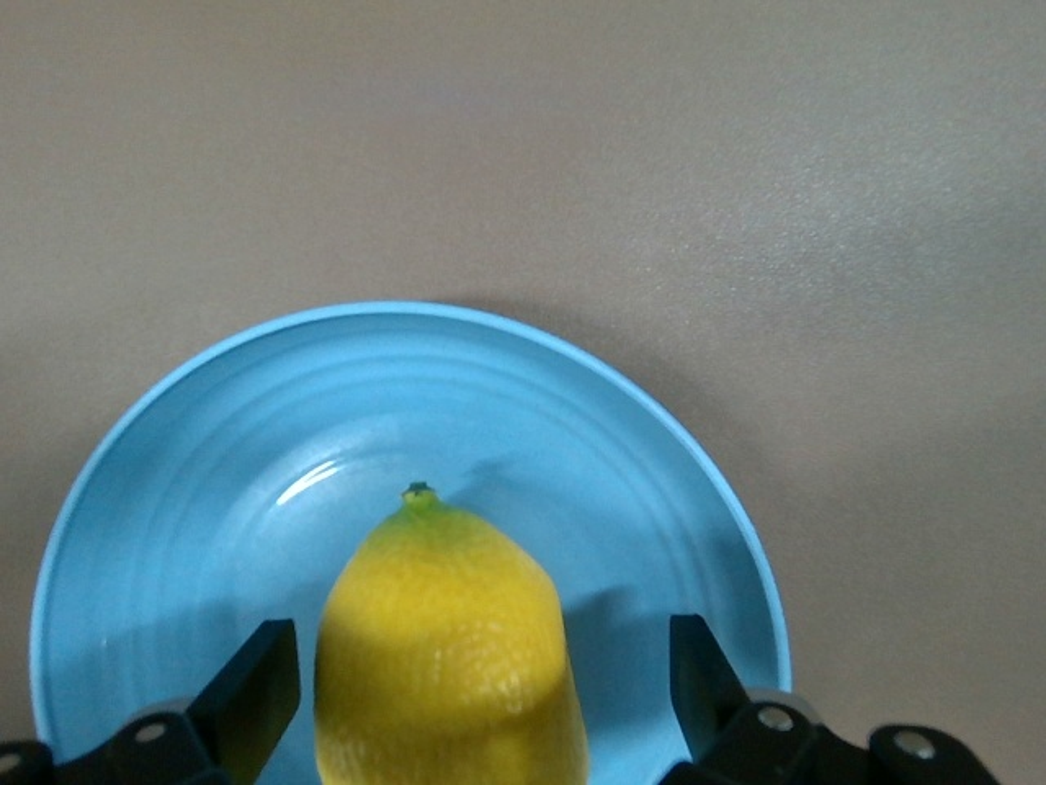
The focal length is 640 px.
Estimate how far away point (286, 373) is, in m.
0.167
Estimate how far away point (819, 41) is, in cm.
16.7
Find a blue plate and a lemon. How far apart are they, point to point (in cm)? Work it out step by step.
Blue plate: at (216, 515), depth ~ 17.8 cm
Lemon: at (445, 679), depth ~ 12.3 cm
Difference in the image plane ~ 7.5 cm
Depth difference = 17.8 - 12.3 = 5.5 cm
Distance = sqrt(difference in the image plane**2 + depth difference**2) = sqrt(7.5**2 + 5.5**2) = 9.3 cm
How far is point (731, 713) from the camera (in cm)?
11.2
